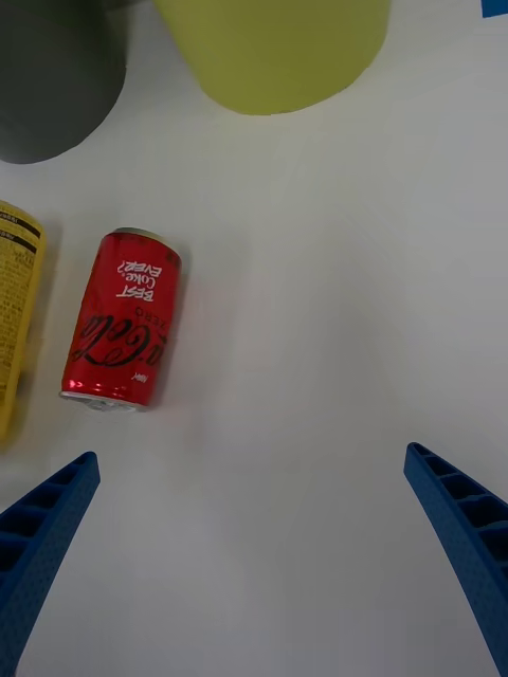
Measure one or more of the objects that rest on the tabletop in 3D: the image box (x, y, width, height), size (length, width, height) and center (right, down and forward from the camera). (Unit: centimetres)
red soda can: [60, 228, 121, 182]; [10.3, 4.2, 5.3]; [-7.3, -0.8, 25.5] cm

